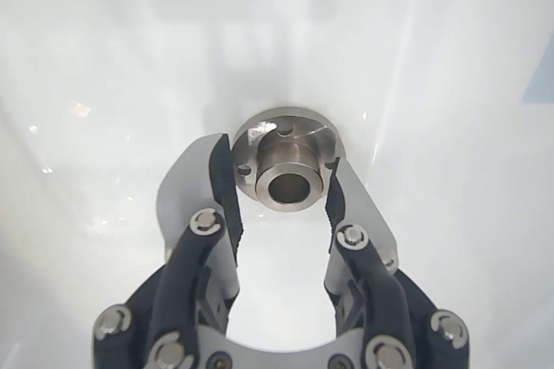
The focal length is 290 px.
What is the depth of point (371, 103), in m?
0.128
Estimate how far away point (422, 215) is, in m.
0.177
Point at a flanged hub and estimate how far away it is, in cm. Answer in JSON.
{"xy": [286, 164], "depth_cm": 12.1}
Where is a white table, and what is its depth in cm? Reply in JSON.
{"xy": [83, 24], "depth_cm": 10.3}
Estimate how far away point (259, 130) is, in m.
0.126
